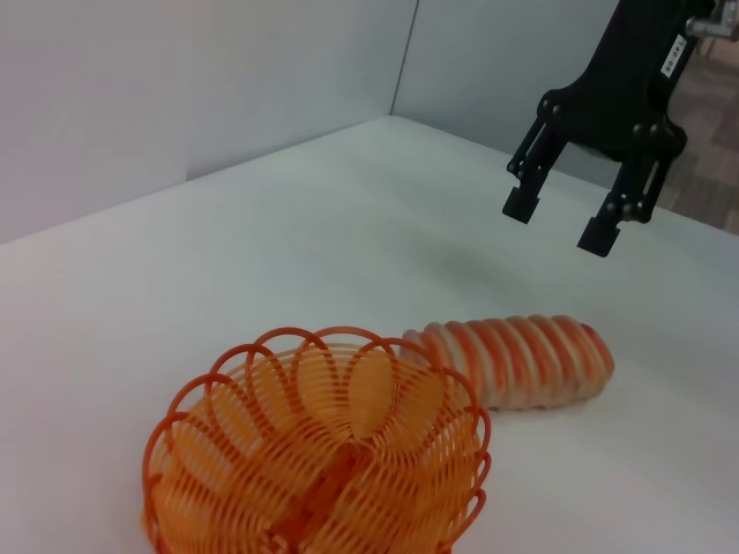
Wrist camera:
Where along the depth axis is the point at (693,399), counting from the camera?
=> 0.456 m
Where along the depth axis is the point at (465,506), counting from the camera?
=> 0.283 m
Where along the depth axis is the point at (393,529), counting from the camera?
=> 0.304 m
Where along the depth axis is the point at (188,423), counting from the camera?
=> 0.290 m
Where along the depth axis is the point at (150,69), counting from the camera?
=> 0.503 m
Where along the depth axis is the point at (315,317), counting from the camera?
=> 0.452 m
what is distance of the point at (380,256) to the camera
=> 0.543 m
